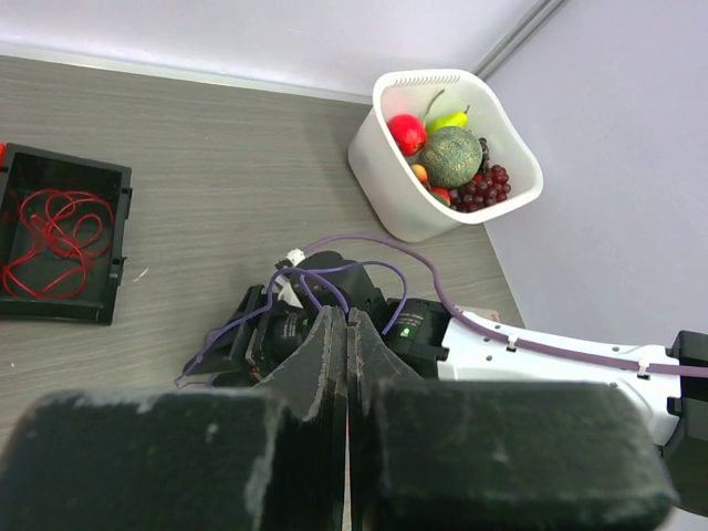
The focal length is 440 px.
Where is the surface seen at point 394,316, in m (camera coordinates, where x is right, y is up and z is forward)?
(0.038, -0.047, 0.417)

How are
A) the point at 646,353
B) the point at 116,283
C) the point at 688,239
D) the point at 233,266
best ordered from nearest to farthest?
the point at 646,353 < the point at 116,283 < the point at 233,266 < the point at 688,239

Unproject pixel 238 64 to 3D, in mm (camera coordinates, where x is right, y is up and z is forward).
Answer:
(-203, 353, 750)

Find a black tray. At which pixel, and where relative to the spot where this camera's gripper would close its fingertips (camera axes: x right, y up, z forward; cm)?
(66,166), offset (-32.0, 13.2, 33.3)

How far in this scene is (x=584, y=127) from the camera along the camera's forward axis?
2.590 ft

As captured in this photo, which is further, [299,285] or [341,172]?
[341,172]

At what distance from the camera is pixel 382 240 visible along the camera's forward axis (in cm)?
75.4

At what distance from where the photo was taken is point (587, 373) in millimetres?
329

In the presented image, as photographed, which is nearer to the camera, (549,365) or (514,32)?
(549,365)

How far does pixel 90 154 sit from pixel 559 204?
2.611 feet

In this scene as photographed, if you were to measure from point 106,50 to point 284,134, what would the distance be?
0.289 meters

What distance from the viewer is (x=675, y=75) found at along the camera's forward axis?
66.9 centimetres

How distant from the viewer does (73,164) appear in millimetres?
481

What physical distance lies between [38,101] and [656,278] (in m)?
0.960

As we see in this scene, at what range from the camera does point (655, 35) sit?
0.686 m

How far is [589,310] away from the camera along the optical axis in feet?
2.665

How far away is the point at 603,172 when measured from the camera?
769 mm

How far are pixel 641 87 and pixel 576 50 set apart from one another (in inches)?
5.64
